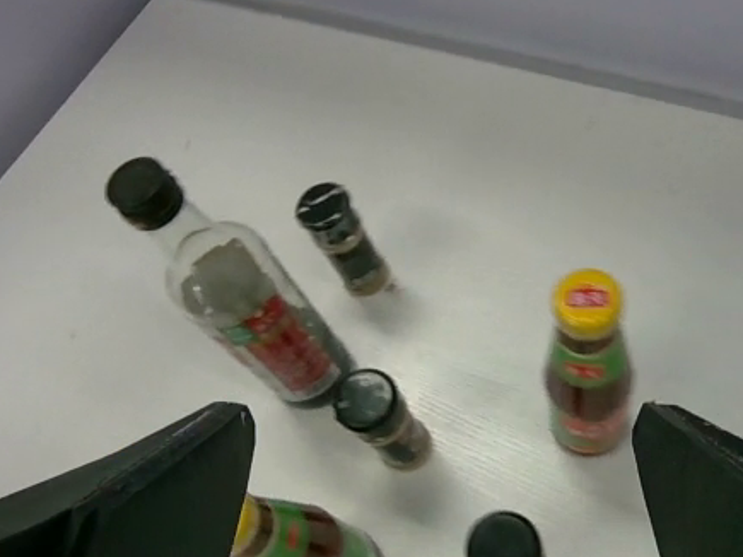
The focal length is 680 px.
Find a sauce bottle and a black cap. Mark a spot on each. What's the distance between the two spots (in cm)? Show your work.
Sauce bottle: at (588, 373), depth ~ 34.6 cm
Black cap: at (144, 190), depth ~ 31.8 cm
Difference in the image plane ~ 23.4 cm
Depth difference = 34.6 - 31.8 = 2.8 cm
Total distance = sqrt(difference in the image plane**2 + depth difference**2) = sqrt(23.4**2 + 2.8**2) = 23.6 cm
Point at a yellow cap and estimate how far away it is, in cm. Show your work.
Position in the image: (588, 301)
Edge pixels: (587, 270), (587, 339)
Span in the image = 339 - 270 = 69 px
Physical span ~ 3.2 cm
Depth = focal length * physical span / span in the image = 680 * 3.2 / 69 = 31.5 cm
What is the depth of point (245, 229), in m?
0.395
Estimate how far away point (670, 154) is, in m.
0.565
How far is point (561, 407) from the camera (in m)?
0.394
